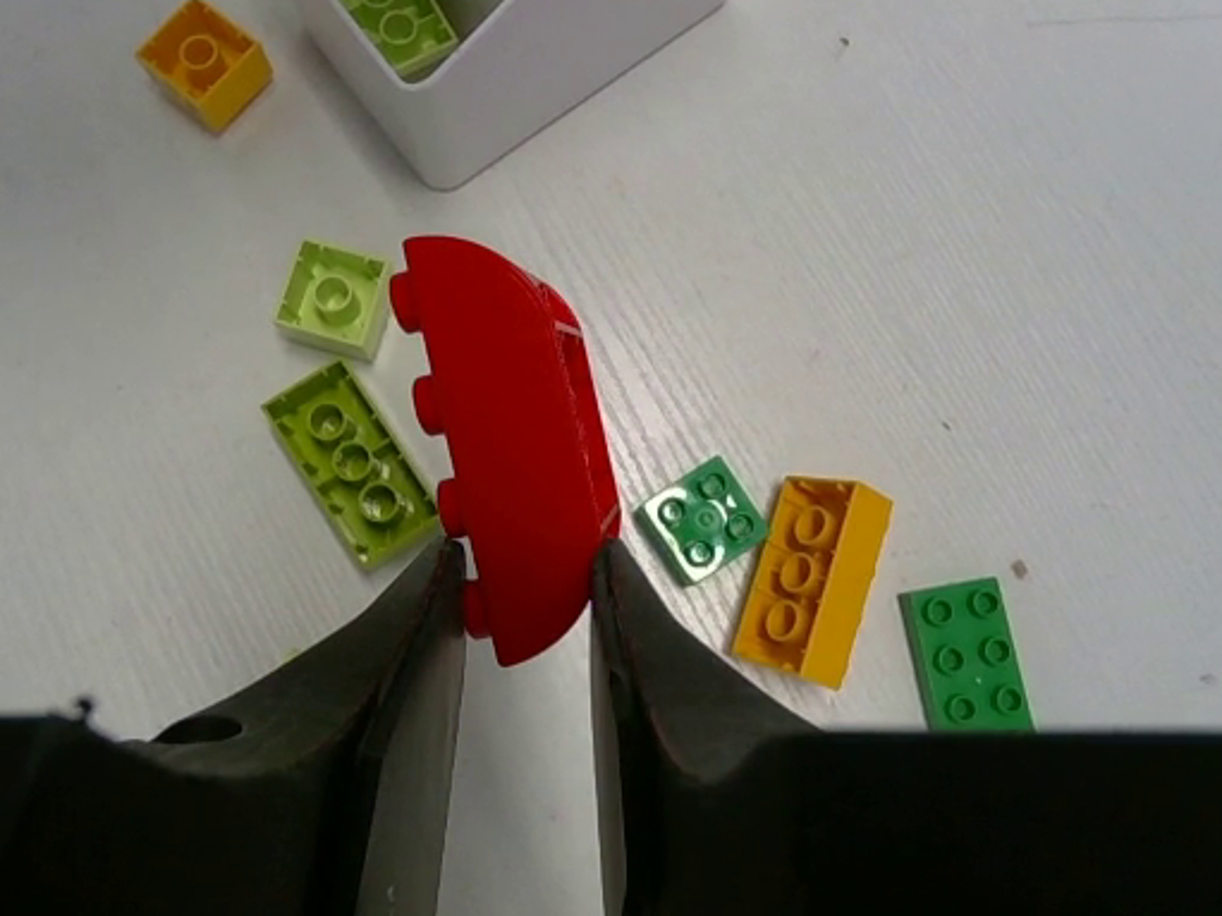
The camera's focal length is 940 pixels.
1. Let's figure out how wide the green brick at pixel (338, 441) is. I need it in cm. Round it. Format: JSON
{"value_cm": 3}
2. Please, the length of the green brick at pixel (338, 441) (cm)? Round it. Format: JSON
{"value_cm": 7}
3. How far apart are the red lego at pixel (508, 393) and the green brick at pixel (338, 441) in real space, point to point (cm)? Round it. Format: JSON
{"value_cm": 19}
